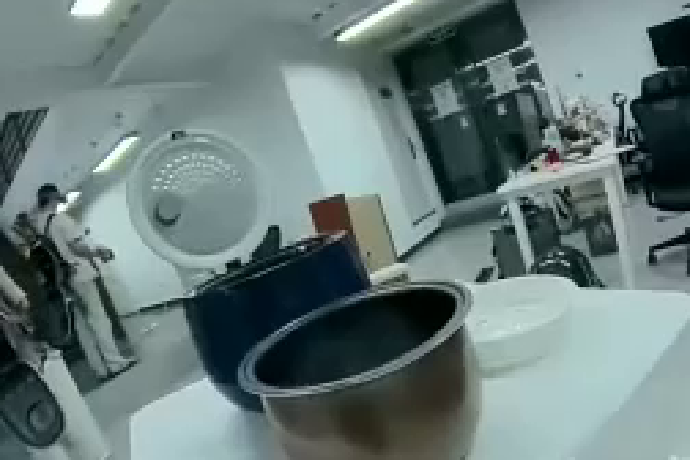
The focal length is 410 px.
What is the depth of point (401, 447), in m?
0.326
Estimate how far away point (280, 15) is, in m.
3.563
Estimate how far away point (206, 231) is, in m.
0.735
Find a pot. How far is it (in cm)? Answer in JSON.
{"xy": [365, 387], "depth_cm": 31.0}
